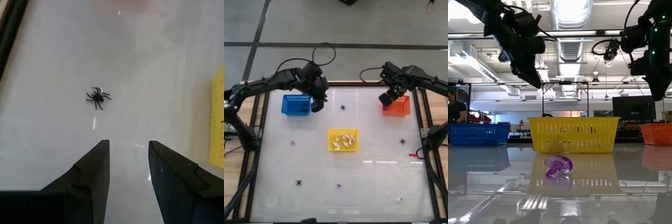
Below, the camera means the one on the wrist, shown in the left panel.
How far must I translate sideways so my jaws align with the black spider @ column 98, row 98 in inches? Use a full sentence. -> The left-right offset of the black spider @ column 98, row 98 with respect to the end effector is 1.2 inches left.
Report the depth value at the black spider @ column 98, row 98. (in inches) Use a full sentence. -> The depth of the black spider @ column 98, row 98 is 11.1 inches.
